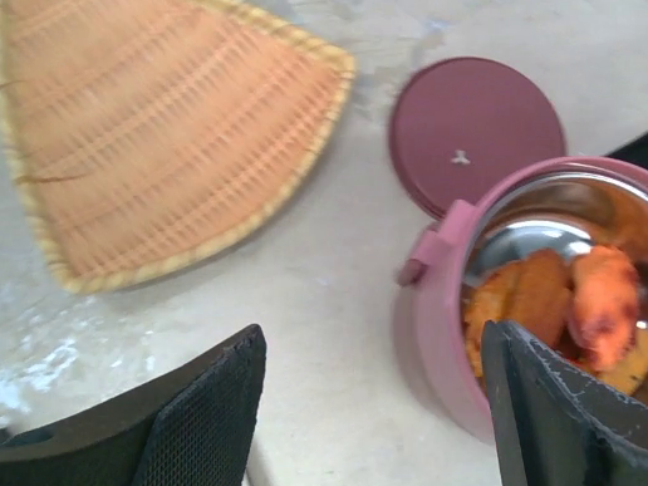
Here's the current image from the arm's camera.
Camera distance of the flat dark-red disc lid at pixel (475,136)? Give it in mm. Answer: 400
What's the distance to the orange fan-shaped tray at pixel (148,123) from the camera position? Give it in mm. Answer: 388
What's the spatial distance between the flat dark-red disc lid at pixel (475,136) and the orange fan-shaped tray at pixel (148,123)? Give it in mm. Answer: 232
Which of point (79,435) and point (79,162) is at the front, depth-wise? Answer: point (79,435)
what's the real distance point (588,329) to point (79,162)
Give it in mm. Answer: 323
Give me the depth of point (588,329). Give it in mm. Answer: 253
